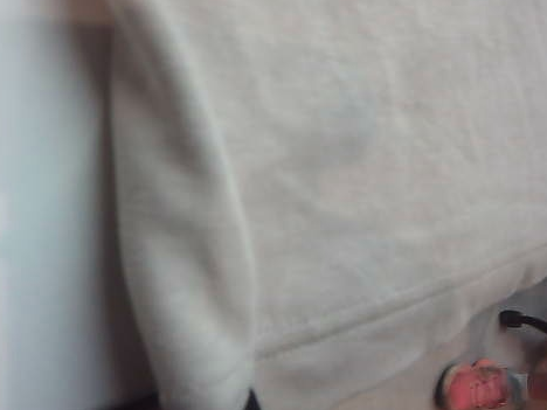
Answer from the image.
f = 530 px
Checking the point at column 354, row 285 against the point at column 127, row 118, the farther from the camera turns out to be the point at column 354, row 285.
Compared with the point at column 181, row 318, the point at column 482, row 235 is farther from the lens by 7.7 cm.
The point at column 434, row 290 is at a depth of 15.5 cm.
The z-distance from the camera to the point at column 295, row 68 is 11.6 cm.
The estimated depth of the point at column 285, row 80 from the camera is 11.5 cm.
